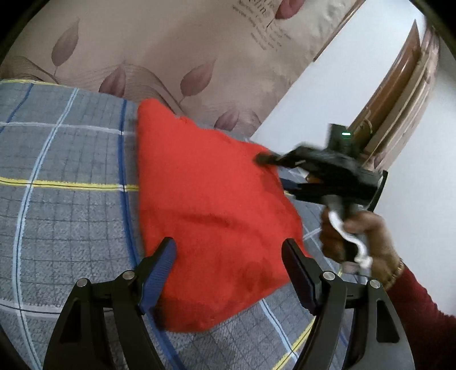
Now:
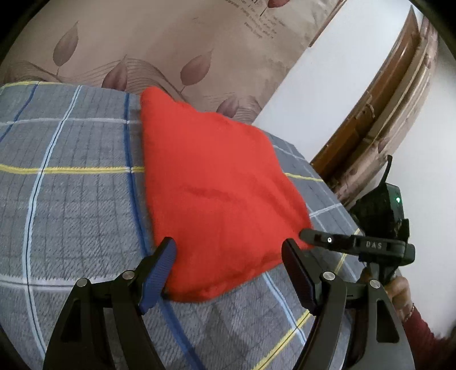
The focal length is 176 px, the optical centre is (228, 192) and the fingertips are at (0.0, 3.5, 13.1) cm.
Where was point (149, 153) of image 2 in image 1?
[144, 169]
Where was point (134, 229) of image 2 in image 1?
[127, 256]
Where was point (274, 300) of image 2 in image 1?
[270, 327]
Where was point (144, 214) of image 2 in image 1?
[137, 239]
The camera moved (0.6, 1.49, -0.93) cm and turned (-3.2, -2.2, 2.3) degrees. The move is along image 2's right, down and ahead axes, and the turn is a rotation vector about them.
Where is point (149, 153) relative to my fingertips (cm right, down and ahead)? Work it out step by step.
Match in image 1: (144, 169)
Lens distortion: too large to triangulate
Depth by eye ≈ 15.8 cm
Right of the camera ≈ -7.7 cm
Down from the camera ≈ -3.8 cm
Offset = (right, down, depth) - fingertips = (-7.7, -3.8, 15.8) - (0.0, 3.5, 13.1) = (-7.7, -7.3, 2.7) cm
Would the fingertips close on that exact spot? no
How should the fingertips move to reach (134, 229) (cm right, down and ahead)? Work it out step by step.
Match in image 1: (127, 256)
Lens distortion: too large to triangulate
Depth by eye ≈ 12.6 cm
Right of the camera ≈ -7.6 cm
Down from the camera ≈ 3.0 cm
Offset = (right, down, depth) - fingertips = (-7.6, 3.0, 12.6) - (0.0, 3.5, 13.1) = (-7.6, -0.5, -0.5) cm
Would the fingertips close on that exact spot? no
